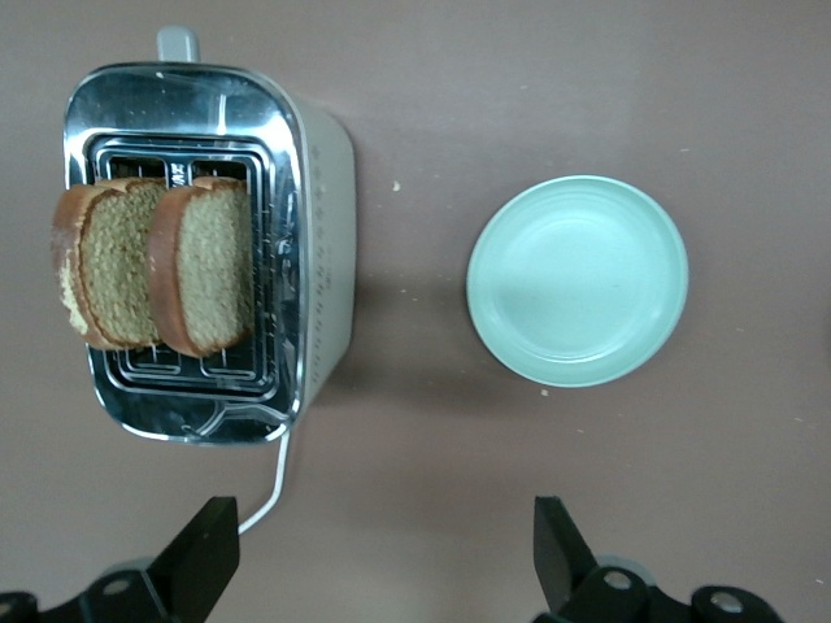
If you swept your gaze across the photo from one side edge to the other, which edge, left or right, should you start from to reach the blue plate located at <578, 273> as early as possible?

right

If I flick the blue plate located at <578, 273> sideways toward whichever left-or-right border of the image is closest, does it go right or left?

right

